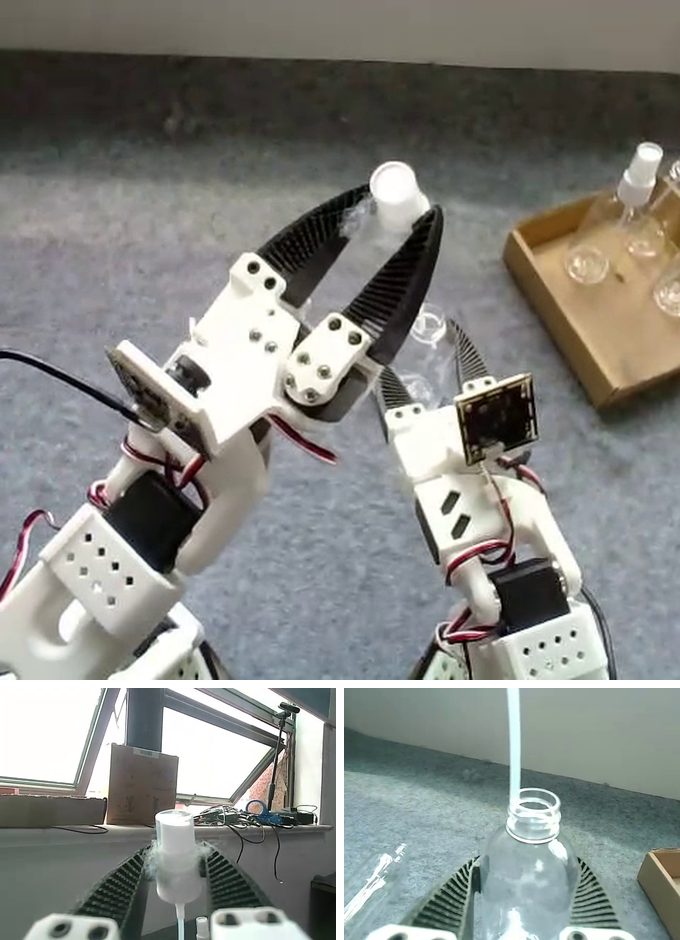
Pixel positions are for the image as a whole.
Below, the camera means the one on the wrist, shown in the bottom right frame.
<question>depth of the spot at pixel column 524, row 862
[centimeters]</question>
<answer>10.7cm</answer>
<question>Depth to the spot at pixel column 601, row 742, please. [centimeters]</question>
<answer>41.2cm</answer>
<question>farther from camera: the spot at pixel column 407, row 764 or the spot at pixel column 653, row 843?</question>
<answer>the spot at pixel column 407, row 764</answer>
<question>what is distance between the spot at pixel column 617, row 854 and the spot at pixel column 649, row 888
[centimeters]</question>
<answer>6.2cm</answer>
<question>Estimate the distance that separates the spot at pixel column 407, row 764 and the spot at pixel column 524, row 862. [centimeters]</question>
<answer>45.9cm</answer>
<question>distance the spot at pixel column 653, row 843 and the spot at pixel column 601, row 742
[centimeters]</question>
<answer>19.3cm</answer>
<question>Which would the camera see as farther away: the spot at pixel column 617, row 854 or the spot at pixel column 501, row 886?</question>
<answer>the spot at pixel column 617, row 854</answer>
